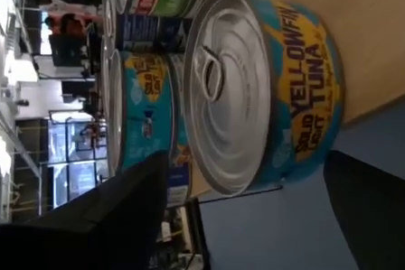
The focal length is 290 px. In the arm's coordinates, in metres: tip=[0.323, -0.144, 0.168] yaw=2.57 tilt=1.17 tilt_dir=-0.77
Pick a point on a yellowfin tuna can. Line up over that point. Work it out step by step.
Yellowfin tuna can: pixel (259, 93)
Where the gripper would land: (260, 157)
Offset right in the picture ≈ 0.001 m
Offset up in the picture ≈ 0.024 m
Picture right, in the arm's axes = (cos(yaw), sin(yaw)) = (cos(2.57), sin(2.57)) = (-0.841, 0.541)
Picture up, in the arm's axes = (-sin(yaw), cos(yaw)) = (-0.541, -0.841)
Move = offset right · picture right + offset up · picture up = 0.001 · (-0.841, 0.541) + 0.024 · (-0.541, -0.841) = (-0.014, -0.020) m
Goal = tip + move = (0.323, -0.144) + (-0.014, -0.020) = (0.309, -0.164) m
Distance to move = √((-0.014)² + (-0.020)²) = 0.024 m
Already lined up (within 0.02 m)? 0.024 ≥ 0.02, so no
